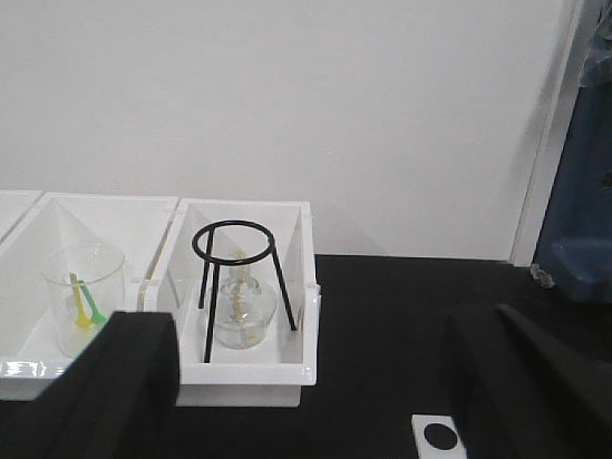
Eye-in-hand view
Q1. How far is it from the spot at [323, 364] over to the spot at [447, 22], in inches? Reply in plain English.
A1. About 16.0 inches, straight-line.

Q2. Please give distance of the spot at [299, 343] from the spot at [404, 188]. (in inches) Reply in plain English.
A2. It comes to 11.0 inches.

Q3. I'd like to know which is nearer the camera: the spot at [211, 320] or the spot at [48, 21]. Reply in plain English.
A3. The spot at [211, 320] is the nearer one.

Q4. How far does the spot at [323, 364] lie from the point of view of this shot, in inches? Reply in plain English.
A4. 23.1 inches, roughly.

